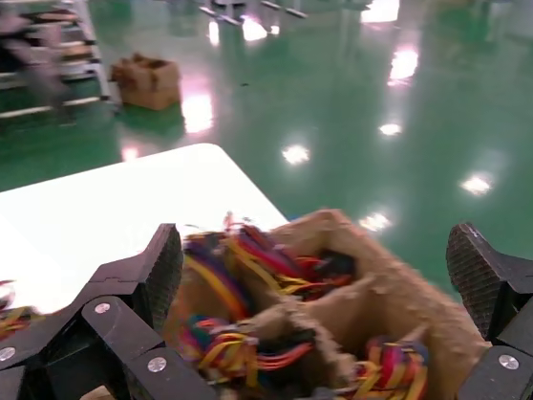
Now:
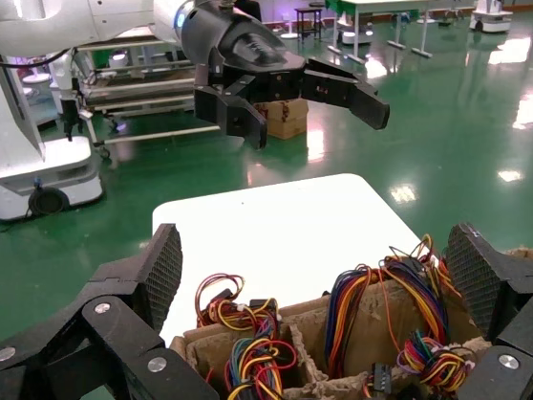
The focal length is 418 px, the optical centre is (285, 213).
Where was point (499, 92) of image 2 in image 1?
[372, 50]
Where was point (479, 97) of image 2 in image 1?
[355, 56]
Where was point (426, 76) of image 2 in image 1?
[303, 36]
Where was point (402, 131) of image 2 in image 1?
[285, 93]
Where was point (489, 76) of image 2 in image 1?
[362, 35]
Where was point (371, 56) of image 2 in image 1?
[247, 18]
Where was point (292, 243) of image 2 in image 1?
[142, 224]
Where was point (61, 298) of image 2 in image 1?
out of view
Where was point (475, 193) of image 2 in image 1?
[351, 151]
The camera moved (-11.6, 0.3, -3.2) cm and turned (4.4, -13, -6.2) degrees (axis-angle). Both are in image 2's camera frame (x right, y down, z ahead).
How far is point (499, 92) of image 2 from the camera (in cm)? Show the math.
Same point in image 1: (372, 50)
Lens distortion: small
With the camera's turn undone = (372, 50) rotated by (-4.4, 13, 6.2) degrees = (491, 91)
Parallax in x = 491 - 499 = -8 px, too small to triangulate
Depth: about 375.9 cm
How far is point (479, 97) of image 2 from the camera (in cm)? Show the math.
Same point in image 1: (355, 56)
Lens distortion: small
With the camera's turn undone = (355, 56) rotated by (-4.4, 13, 6.2) degrees = (471, 96)
Parallax in x = 471 - 479 = -8 px, too small to triangulate
Depth: about 367.9 cm
